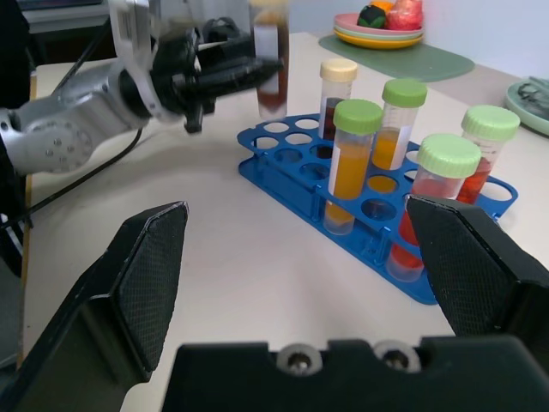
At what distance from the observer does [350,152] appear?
27.3 cm

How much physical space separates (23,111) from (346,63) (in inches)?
11.94

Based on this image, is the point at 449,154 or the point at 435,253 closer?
the point at 435,253

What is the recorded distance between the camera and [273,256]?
0.303 metres

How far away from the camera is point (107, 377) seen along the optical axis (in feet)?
0.210

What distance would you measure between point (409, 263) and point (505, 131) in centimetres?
12.2

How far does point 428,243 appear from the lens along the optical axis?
91 millimetres

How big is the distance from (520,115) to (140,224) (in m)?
0.610

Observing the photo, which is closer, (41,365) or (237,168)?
(41,365)

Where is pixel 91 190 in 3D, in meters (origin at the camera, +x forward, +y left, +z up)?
(0.366, 0.195, 0.014)

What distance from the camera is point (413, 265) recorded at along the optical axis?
26.6 cm

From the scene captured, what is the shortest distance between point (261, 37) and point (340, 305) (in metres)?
0.222

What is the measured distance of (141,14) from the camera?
0.772 ft

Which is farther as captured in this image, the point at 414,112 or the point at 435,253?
the point at 414,112

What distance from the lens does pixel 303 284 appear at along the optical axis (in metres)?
0.280

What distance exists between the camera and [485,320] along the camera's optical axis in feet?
0.223

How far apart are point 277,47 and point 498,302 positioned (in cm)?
26.2

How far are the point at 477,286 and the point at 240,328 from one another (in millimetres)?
204

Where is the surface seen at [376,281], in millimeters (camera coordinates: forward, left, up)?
(283, -88, -66)

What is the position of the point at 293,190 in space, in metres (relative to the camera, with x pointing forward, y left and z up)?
(0.343, -0.023, 0.013)

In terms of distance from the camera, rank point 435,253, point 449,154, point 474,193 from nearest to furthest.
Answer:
point 435,253
point 449,154
point 474,193

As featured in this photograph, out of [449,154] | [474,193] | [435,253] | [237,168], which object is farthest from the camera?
[237,168]

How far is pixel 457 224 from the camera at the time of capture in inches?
3.04
